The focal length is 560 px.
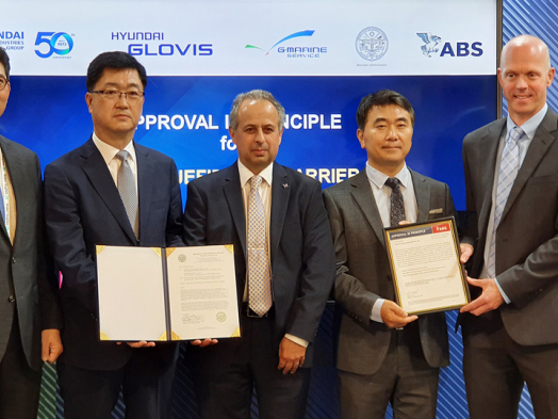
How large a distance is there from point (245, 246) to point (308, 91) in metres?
1.34

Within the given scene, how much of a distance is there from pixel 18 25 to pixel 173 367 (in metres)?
2.35

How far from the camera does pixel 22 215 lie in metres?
2.46

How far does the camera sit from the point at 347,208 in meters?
2.84

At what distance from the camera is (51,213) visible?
8.15 ft

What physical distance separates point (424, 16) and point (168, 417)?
9.41ft

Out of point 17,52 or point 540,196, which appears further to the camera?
point 17,52

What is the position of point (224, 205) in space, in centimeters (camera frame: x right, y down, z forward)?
(-27, -2, 273)

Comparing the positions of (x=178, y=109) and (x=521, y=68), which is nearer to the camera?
(x=521, y=68)

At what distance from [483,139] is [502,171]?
224mm

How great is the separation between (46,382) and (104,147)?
1.71 metres

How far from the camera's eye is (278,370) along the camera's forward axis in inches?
104

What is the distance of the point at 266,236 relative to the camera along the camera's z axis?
108 inches

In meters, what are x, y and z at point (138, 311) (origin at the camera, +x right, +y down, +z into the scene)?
(-0.61, 0.44, 2.38)

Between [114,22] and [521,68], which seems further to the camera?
[114,22]

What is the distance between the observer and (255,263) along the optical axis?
8.85 feet

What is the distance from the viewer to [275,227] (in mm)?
2702

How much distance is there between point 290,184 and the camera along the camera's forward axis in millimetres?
2797

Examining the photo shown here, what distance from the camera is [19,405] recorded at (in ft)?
7.93

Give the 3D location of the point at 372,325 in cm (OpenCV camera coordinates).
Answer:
(45, 56, 271)

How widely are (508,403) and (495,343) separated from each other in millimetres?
302
